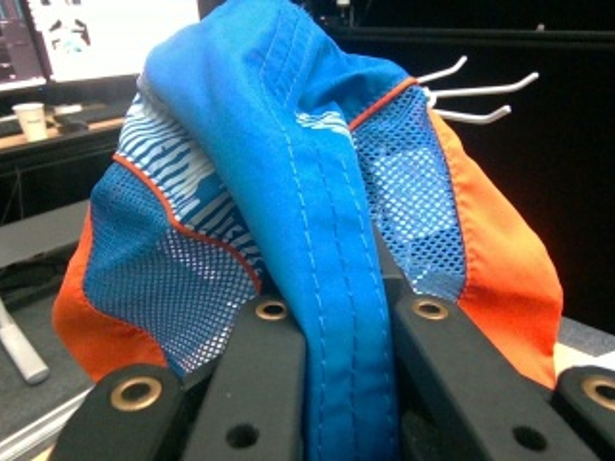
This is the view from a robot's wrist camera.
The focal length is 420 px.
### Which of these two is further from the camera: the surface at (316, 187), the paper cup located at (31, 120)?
the paper cup located at (31, 120)

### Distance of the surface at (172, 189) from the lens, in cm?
10.9 centimeters

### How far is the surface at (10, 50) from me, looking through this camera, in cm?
123.8 centimeters

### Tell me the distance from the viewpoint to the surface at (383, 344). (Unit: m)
0.076 meters

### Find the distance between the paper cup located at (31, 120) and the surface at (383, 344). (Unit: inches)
50.5 inches

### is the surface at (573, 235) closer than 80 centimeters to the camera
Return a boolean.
false

